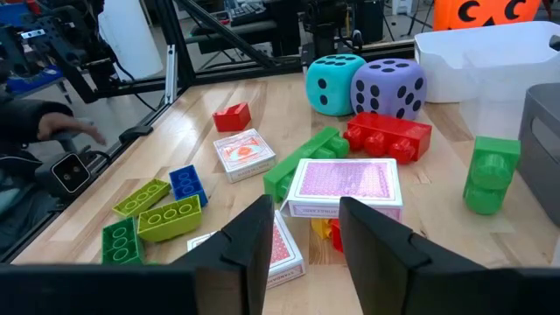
Which edge of the image, left or right, should be trimmed inward to remove the blue brick located at (x=185, y=180) while keeping the green plastic brick located at (x=496, y=152)? Answer: left
If a text caption were centered exactly between the green plastic brick located at (x=496, y=152) and the blue brick located at (x=185, y=180), on which side of the caption would the green plastic brick located at (x=496, y=152) be: right or left? Answer: right
If the long green brick located at (x=154, y=191) were dragged vertically to the bottom of the photo, would the bottom-left quarter contain it? Answer: yes
I want a half-size crop that includes the long green brick located at (x=154, y=191). Which half do I discard, left or right? Answer: right
